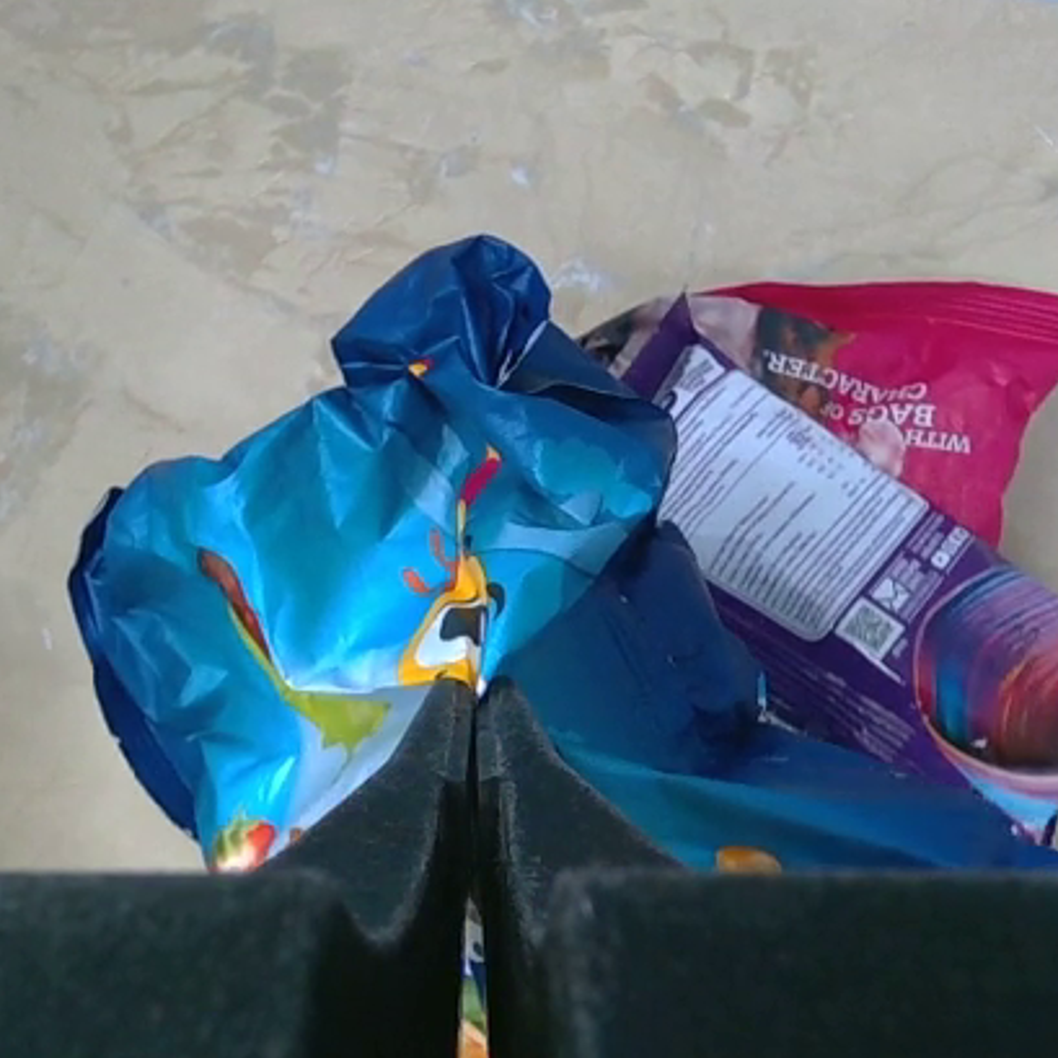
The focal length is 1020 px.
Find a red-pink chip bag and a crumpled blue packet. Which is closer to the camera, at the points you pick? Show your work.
Red-pink chip bag: pixel (932, 384), depth ~ 27.3 cm
Crumpled blue packet: pixel (337, 565), depth ~ 16.9 cm
Depths: 16.9 < 27.3
Closer to the camera: crumpled blue packet
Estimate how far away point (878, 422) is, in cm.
27.0
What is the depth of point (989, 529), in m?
0.26
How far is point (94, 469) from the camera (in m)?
0.37
